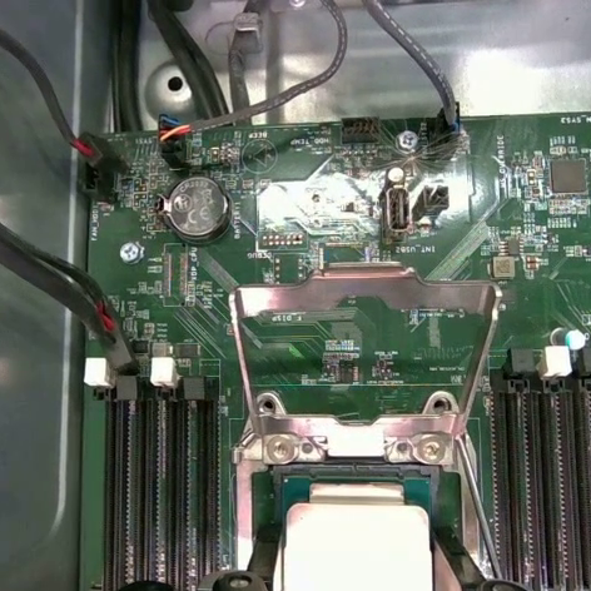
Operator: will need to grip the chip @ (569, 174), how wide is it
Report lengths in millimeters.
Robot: Maybe 11 millimeters.
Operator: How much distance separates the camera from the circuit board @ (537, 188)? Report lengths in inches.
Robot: That's 6.4 inches.
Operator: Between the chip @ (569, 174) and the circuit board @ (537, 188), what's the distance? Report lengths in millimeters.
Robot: Best guess: 11 millimeters.
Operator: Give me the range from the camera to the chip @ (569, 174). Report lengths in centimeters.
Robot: Approximately 16.2 centimeters.
